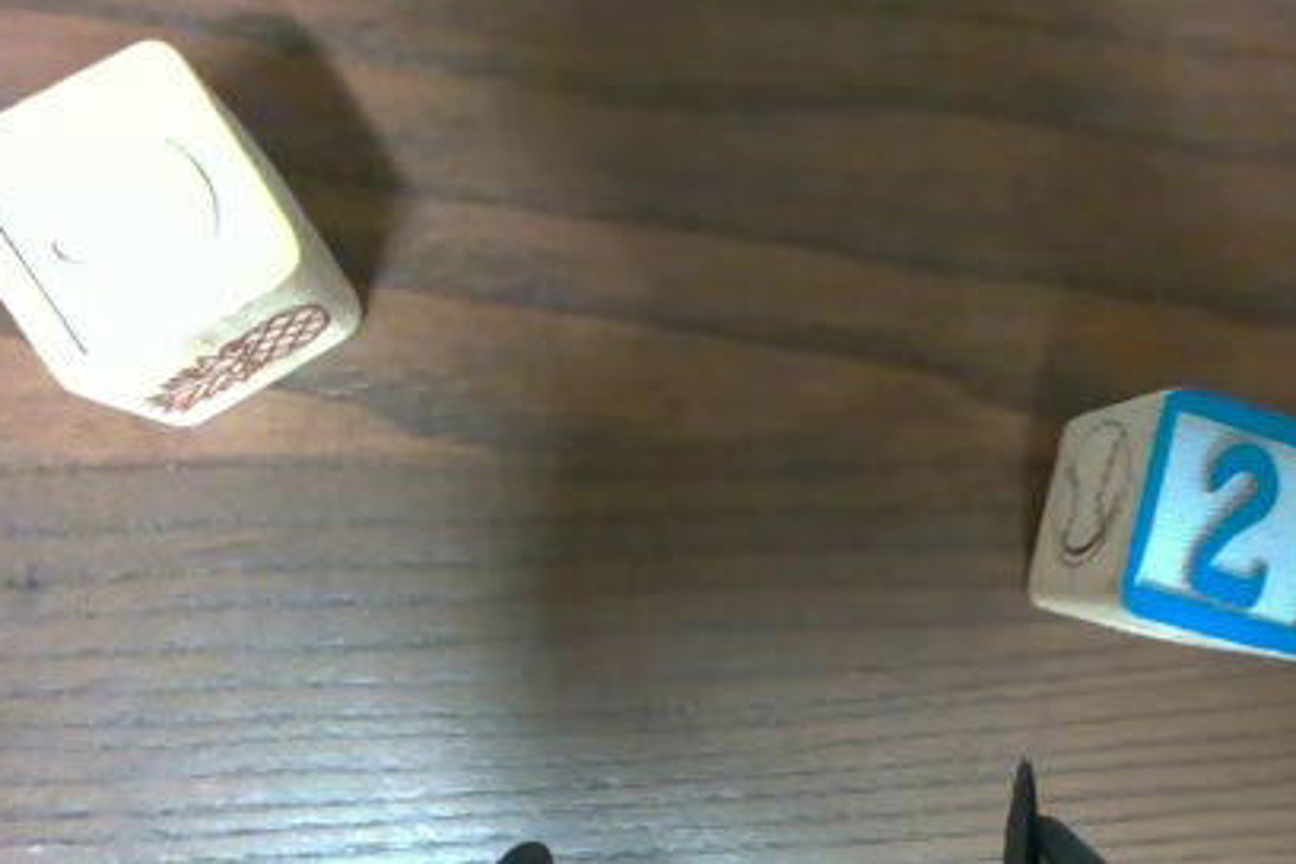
Edge to edge, the block at 115,201 spans 3.1 cm.
